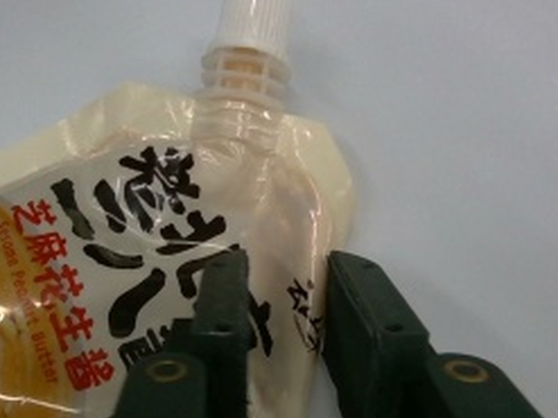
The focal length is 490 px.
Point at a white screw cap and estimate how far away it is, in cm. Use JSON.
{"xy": [254, 21], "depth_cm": 9.4}
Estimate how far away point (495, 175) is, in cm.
12.6
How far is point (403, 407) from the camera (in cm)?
7.1
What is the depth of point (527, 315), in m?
0.11
